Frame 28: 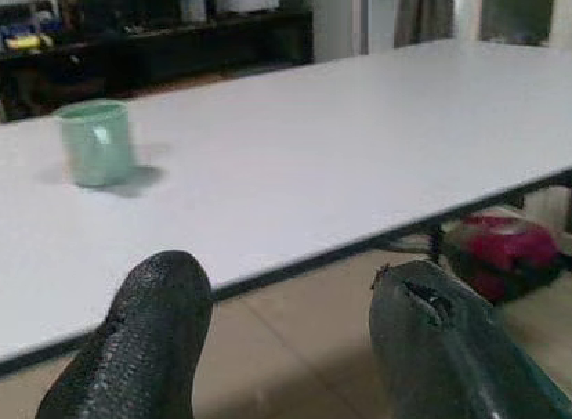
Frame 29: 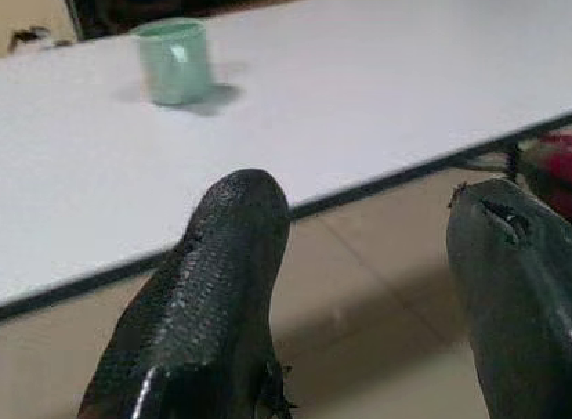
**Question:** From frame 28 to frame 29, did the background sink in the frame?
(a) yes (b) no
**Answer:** b

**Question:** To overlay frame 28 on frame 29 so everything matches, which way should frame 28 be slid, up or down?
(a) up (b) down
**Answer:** a

